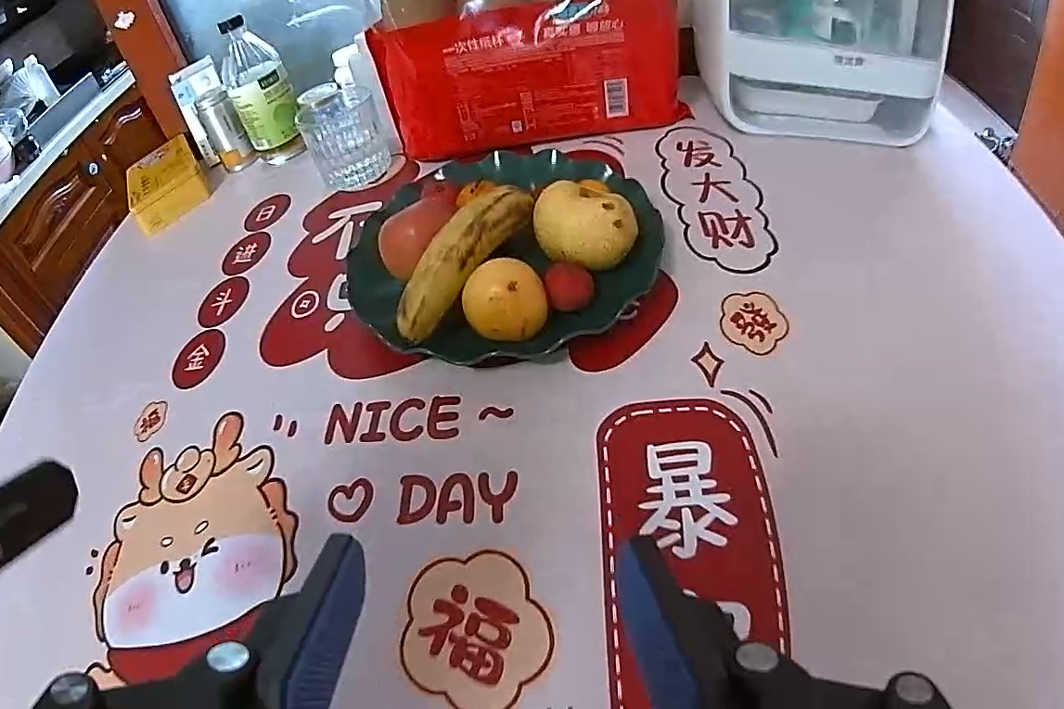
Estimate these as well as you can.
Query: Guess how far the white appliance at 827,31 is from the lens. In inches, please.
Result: 14.4 inches
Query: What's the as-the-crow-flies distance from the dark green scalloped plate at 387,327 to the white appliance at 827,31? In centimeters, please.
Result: 47.2 centimeters
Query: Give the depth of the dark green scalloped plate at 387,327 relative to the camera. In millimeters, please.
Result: 380 millimeters
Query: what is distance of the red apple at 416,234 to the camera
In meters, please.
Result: 0.382 meters
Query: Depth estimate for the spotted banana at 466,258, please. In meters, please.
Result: 0.359 meters
